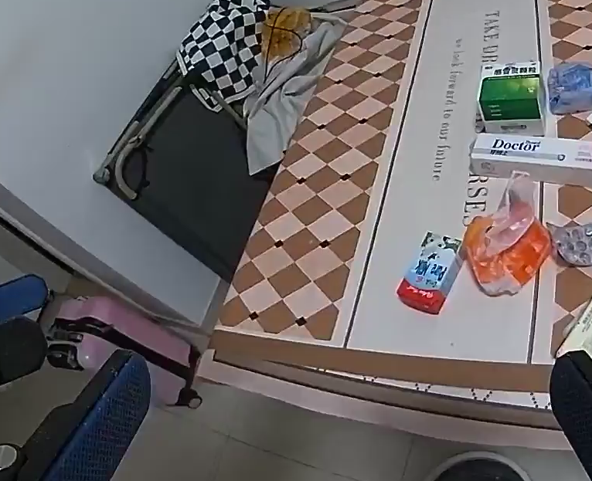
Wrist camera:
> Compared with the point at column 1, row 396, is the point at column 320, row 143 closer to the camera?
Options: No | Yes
Yes
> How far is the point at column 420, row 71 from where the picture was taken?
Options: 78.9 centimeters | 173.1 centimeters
78.9 centimeters
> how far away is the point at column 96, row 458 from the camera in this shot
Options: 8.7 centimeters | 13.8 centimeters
8.7 centimeters
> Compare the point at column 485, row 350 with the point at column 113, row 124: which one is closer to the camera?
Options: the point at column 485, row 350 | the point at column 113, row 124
the point at column 485, row 350
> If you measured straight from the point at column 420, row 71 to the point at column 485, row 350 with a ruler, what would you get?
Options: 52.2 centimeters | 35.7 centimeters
52.2 centimeters
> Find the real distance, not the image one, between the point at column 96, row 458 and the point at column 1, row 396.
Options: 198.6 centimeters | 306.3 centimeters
306.3 centimeters
